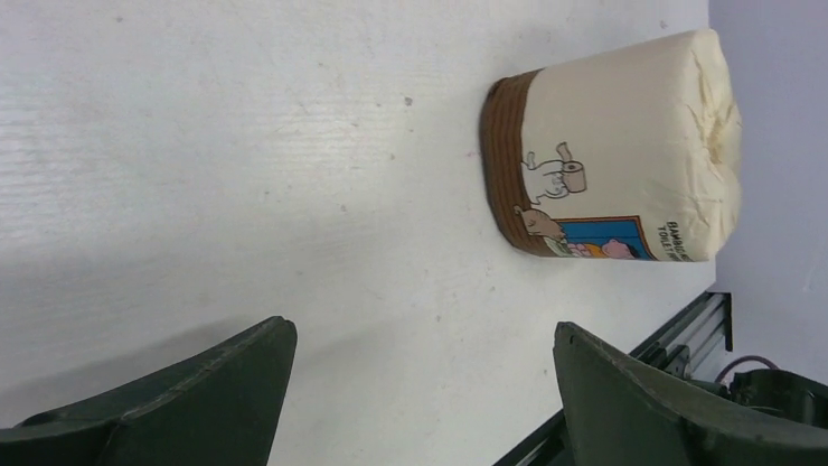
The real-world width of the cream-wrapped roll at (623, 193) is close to 142 millimeters.
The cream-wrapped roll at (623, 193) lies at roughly 239 millimeters from the camera.
